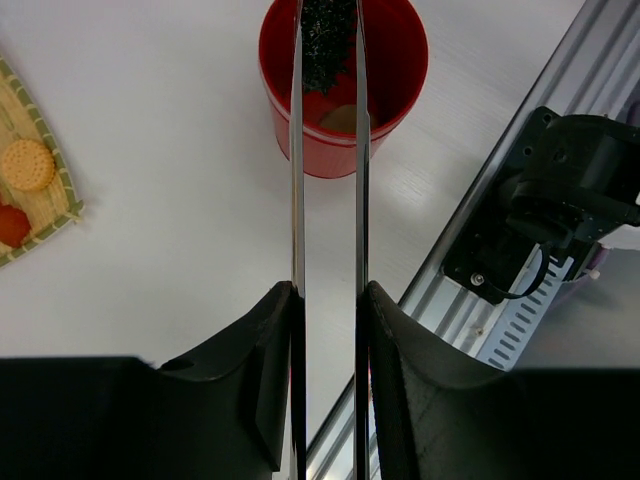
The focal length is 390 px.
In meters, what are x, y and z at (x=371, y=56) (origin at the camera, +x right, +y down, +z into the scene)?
(0.037, -0.145, 0.306)

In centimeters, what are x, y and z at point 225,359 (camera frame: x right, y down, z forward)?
(-2.0, 2.4, 7.8)

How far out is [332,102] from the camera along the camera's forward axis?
0.371 m

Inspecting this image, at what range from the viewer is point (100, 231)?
0.375m

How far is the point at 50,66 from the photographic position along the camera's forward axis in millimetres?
373

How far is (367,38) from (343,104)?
8.5 cm

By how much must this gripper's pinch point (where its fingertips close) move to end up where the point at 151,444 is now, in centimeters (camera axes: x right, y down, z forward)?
(-2.2, 0.5, -10.3)

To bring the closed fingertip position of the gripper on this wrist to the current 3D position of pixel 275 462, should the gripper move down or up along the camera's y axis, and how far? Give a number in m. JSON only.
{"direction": "down", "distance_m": 0.047}

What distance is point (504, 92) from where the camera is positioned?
400mm

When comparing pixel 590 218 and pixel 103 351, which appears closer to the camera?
pixel 590 218

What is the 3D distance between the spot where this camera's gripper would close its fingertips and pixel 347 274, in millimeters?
242

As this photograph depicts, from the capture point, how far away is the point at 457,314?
39.3cm

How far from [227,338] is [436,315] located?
13.16 inches

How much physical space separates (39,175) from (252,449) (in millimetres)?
377

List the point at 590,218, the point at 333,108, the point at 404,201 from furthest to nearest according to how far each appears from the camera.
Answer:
the point at 404,201, the point at 333,108, the point at 590,218

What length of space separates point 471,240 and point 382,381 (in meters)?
0.308

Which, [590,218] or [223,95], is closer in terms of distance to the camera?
[590,218]

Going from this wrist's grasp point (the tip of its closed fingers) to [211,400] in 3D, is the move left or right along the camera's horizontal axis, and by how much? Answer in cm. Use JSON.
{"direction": "left", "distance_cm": 1.8}

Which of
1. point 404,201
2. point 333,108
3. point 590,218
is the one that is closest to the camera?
point 590,218

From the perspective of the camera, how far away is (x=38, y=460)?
0.030m

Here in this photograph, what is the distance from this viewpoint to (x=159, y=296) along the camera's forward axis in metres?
0.378

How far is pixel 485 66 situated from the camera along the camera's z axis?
39.9 cm

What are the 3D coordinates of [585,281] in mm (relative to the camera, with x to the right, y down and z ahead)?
(273, 43, 405)

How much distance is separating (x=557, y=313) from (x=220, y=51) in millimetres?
434

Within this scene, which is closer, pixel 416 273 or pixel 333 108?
pixel 333 108

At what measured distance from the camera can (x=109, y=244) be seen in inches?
14.78

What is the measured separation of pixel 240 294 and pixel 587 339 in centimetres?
36.2
